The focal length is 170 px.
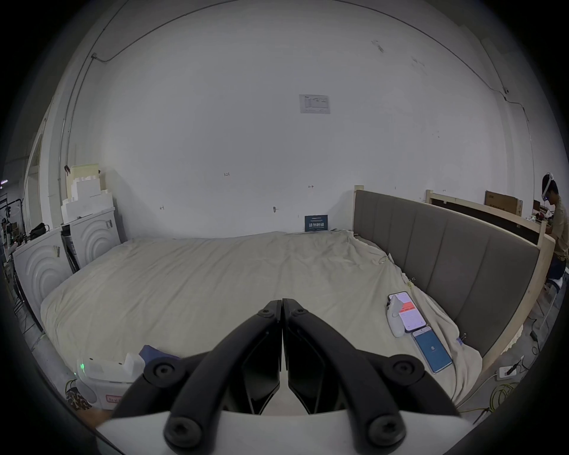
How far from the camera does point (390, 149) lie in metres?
1.104

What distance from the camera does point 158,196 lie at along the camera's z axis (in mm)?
1173

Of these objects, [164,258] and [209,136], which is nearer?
[164,258]

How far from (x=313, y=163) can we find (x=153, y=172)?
4.368 feet

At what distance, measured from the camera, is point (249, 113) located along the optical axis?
1026 millimetres

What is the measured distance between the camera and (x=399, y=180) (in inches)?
46.40

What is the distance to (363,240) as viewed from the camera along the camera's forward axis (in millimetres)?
912

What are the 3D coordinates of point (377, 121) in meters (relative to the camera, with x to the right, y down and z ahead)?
(0.739, -0.857, 1.039)

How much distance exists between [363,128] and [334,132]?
0.253m

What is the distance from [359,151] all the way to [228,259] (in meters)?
1.174

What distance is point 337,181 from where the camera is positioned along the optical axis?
1.184 m

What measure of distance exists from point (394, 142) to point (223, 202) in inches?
57.53

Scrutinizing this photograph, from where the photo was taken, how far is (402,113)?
99.9cm

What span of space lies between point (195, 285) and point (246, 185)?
2.613 ft

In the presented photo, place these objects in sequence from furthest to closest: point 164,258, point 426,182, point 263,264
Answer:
point 426,182, point 164,258, point 263,264

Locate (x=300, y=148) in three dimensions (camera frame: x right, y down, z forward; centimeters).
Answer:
(10.9, -56.4, 111.4)

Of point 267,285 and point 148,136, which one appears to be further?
point 148,136

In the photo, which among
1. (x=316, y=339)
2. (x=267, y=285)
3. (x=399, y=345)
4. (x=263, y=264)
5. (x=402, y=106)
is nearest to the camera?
(x=316, y=339)

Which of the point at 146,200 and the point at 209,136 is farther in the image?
the point at 146,200

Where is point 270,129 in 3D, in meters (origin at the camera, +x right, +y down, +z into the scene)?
(-0.103, -0.705, 1.069)

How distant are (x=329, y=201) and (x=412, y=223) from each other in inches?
29.13

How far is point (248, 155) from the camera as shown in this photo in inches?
44.09

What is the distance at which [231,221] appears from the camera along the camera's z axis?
4.094 feet
